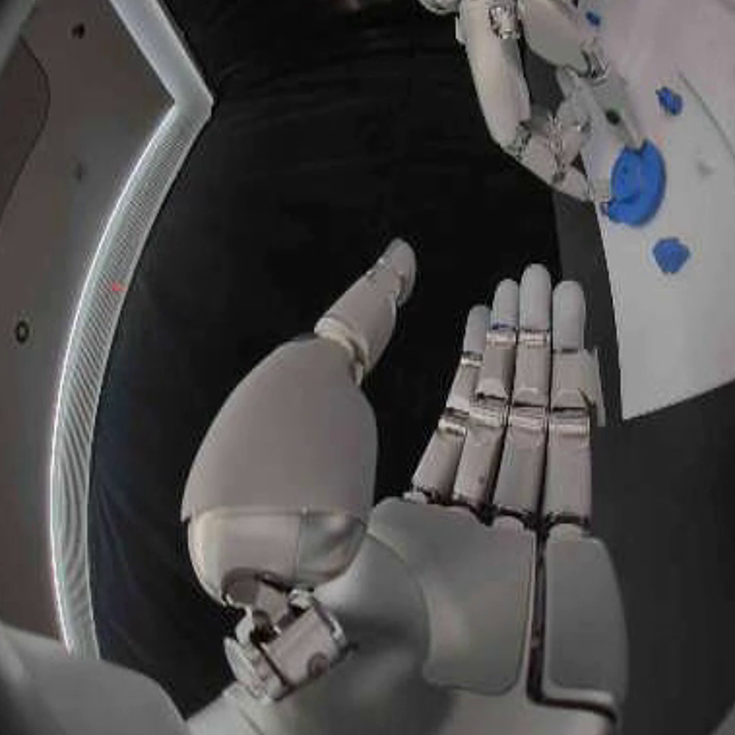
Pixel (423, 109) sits 88.1 centimetres from the camera.
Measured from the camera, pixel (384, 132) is 88.7 centimetres away.
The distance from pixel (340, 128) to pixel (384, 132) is 20.5 centimetres.
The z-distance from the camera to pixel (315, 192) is 88.3 centimetres.
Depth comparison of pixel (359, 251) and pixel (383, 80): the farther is pixel (383, 80).
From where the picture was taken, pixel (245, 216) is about 92.5 centimetres away.
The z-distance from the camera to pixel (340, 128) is 94.3 centimetres.
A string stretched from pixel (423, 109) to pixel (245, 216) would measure 81.4 centimetres.
